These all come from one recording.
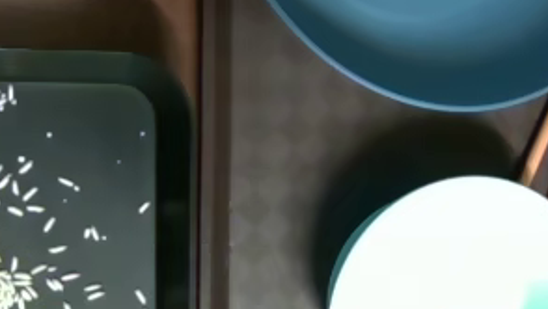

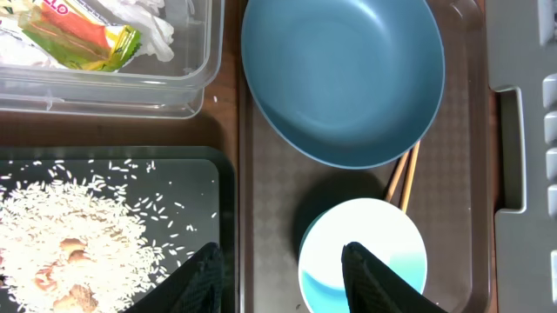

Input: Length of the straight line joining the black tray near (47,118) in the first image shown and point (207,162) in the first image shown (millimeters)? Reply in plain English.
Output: About 67 mm.
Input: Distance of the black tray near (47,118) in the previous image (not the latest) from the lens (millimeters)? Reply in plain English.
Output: 241 mm, roughly.
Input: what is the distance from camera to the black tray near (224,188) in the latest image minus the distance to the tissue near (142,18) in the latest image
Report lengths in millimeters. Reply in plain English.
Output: By about 59 mm.
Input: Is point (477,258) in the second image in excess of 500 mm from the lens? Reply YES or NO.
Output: NO
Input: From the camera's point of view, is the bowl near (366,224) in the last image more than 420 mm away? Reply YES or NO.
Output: NO
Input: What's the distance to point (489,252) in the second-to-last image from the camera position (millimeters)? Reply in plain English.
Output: It's roughly 286 mm from the lens.
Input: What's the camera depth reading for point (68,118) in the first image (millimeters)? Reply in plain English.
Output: It's about 244 mm away.
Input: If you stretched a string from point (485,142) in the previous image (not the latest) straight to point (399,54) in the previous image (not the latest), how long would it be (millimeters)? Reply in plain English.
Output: The distance is about 65 mm.
